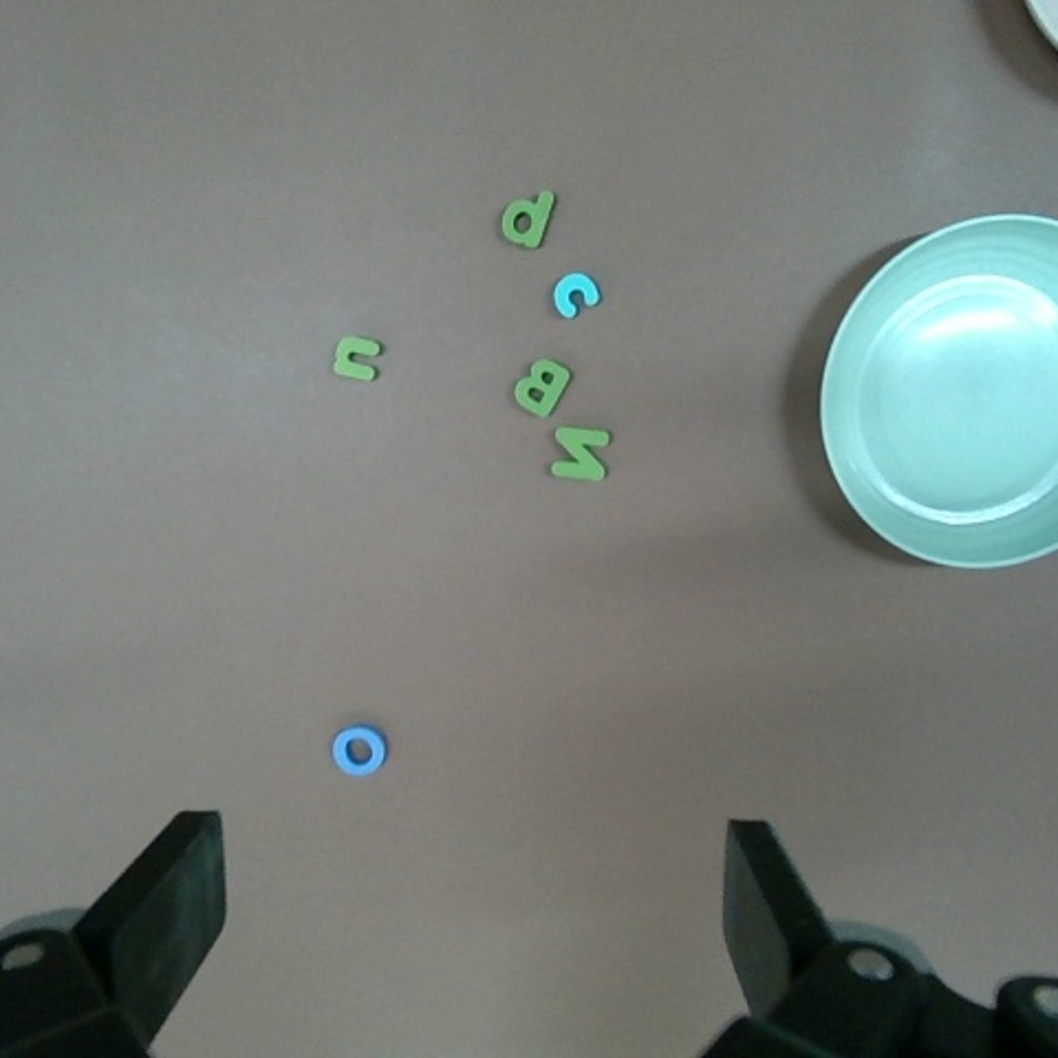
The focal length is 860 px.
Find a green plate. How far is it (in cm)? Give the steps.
Pixel: (995, 386)
Opposite edges: (995, 217), (995, 565)
Span in pixels = 565 - 217 = 348 px
Actual span ≈ 19.7 cm
Distance from the camera = focal length * actual span / span in pixels = 860 * 19.7 / 348 = 48.7 cm
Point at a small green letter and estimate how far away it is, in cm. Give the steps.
Pixel: (538, 391)
Opposite edges: (528, 411), (553, 362)
Span in pixels = sqrt((553 - 528)^2 + (411 - 362)^2) = 55 px
Actual span ≈ 3.2 cm
Distance from the camera = focal length * actual span / span in pixels = 860 * 3.2 / 55 = 50.0 cm
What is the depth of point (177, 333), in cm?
50.0
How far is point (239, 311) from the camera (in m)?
0.497
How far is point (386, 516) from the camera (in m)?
0.520
